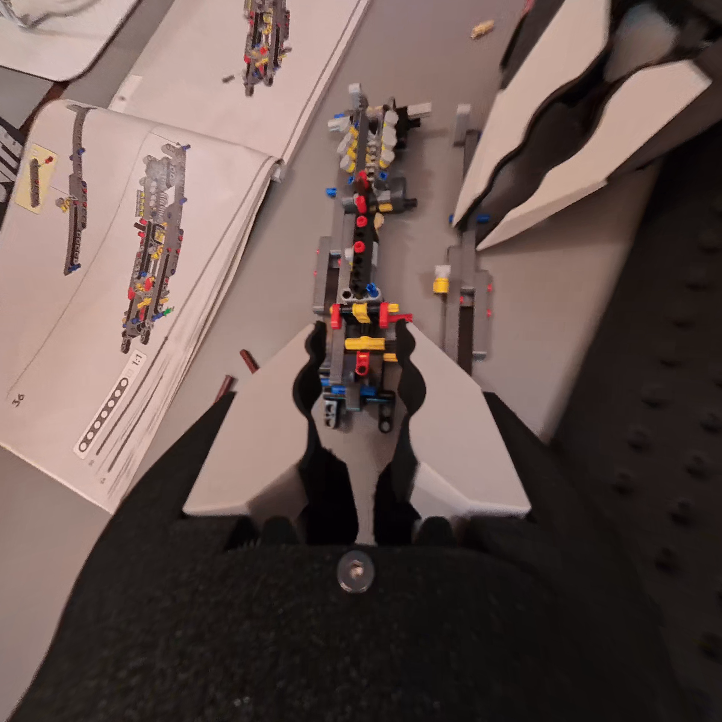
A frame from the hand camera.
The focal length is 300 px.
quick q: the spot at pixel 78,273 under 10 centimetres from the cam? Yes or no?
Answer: No.
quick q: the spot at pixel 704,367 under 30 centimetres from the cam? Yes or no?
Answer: Yes.
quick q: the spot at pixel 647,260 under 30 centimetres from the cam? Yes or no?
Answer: Yes.
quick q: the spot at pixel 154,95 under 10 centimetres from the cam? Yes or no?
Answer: No.
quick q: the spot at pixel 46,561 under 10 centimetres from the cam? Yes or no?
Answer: No.
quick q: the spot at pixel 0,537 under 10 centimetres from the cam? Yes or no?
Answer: No.
